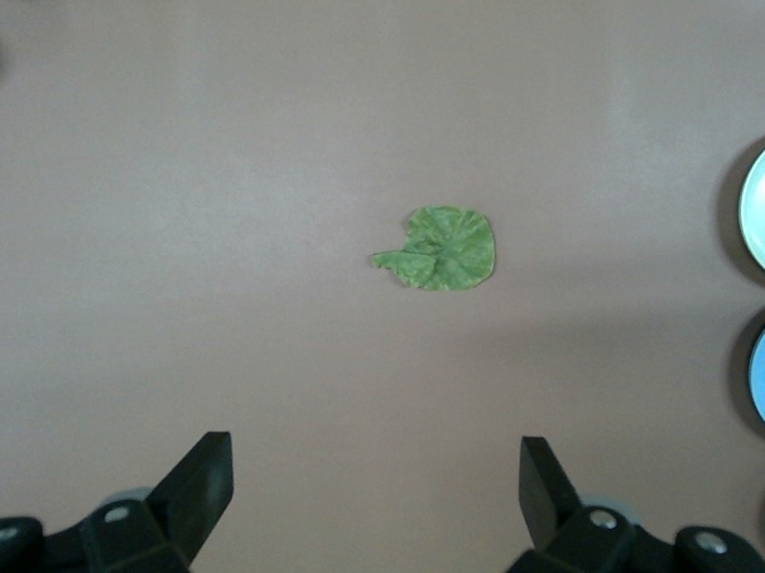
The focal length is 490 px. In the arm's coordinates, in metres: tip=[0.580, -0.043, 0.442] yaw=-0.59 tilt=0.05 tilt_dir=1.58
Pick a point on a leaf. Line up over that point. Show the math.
Leaf: at (447, 256)
Spot straight below the gripper: (410, 308)
Error right in the image ~ 0.046 m
Error up in the image ~ 0.064 m
Image right, in the arm's axes = (cos(yaw), sin(yaw)) = (cos(-0.59), sin(-0.59)) = (0.831, -0.556)
Image up, in the arm's axes = (-sin(yaw), cos(yaw)) = (0.556, 0.831)
Move = error right * image right + error up * image up = 0.046 * (0.831, -0.556) + 0.064 * (0.556, 0.831) = (0.074, 0.028) m
Goal = tip + move = (0.580, -0.043) + (0.074, 0.028) = (0.654, -0.015) m
Distance to move = sqrt(0.074**2 + 0.028**2) = 0.079 m
Already lined up (within 0.02 m)? 0.079 >= 0.02, so no
